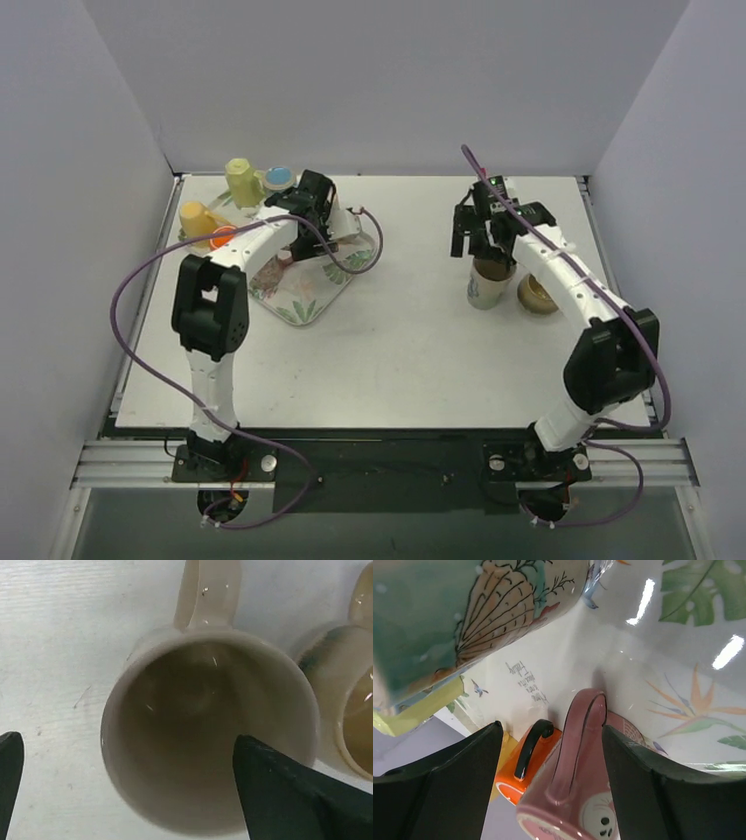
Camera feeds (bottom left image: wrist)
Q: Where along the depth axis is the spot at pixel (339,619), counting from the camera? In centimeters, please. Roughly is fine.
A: Looks like 31 cm.
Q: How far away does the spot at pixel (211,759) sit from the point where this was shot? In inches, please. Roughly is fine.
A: About 9 in from the camera.
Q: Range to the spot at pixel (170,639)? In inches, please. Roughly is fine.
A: The depth is 6 in.
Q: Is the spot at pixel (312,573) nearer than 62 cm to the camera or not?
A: yes
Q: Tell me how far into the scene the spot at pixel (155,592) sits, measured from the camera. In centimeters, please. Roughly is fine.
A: Looks like 28 cm.
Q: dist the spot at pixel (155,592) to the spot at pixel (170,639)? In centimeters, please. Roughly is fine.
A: Approximately 13 cm.
